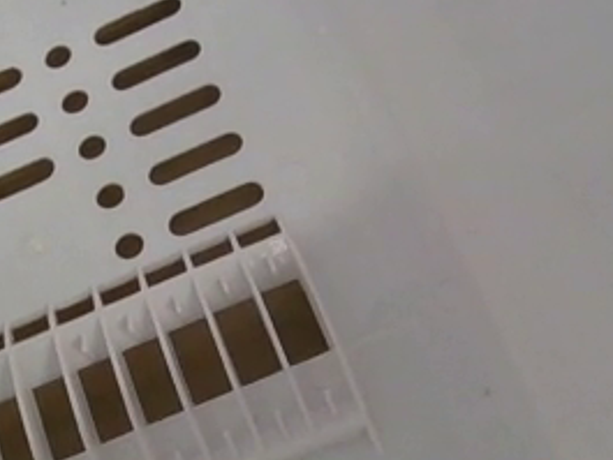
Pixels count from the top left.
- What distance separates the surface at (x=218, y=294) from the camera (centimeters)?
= 27.0
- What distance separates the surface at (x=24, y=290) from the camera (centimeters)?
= 27.5
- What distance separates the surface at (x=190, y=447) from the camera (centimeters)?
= 25.3
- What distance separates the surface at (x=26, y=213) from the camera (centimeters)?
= 28.4
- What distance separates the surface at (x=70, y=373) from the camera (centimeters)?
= 26.3
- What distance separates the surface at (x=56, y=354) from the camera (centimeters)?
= 26.5
